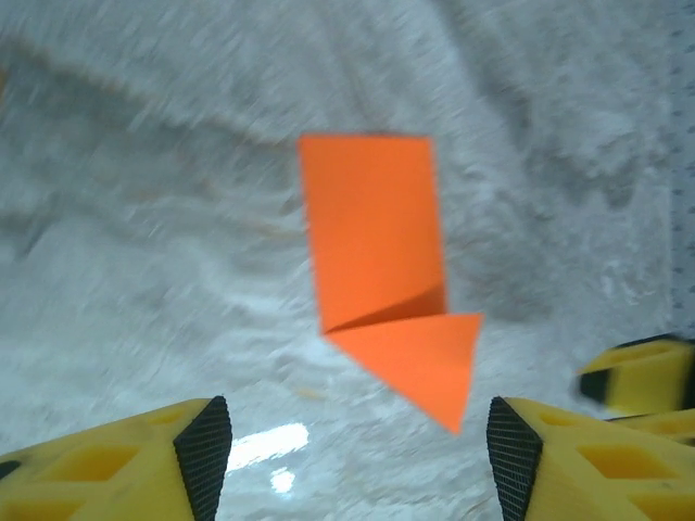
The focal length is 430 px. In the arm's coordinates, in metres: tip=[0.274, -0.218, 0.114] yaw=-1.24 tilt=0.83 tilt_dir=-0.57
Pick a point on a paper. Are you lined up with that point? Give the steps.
Paper: at (380, 261)
Where the gripper would land if it went straight down: (194, 354)
Error right in the picture ~ 0.103 m
Error up in the picture ~ 0.040 m
Picture right, in the arm's axes = (cos(yaw), sin(yaw)) = (cos(-1.24), sin(-1.24)) = (0.325, -0.946)
Picture up, in the arm's axes = (-sin(yaw), cos(yaw)) = (0.946, 0.325)
Move = error right * picture right + error up * picture up = 0.103 * (0.325, -0.946) + 0.040 * (0.946, 0.325) = (0.071, -0.084) m
Target = tip + move = (0.274, -0.218) + (0.071, -0.084) = (0.345, -0.302) m
Distance to move = sqrt(0.071**2 + (-0.084)**2) = 0.110 m
Lined up (within 0.02 m)? 0.110 >= 0.02, so no
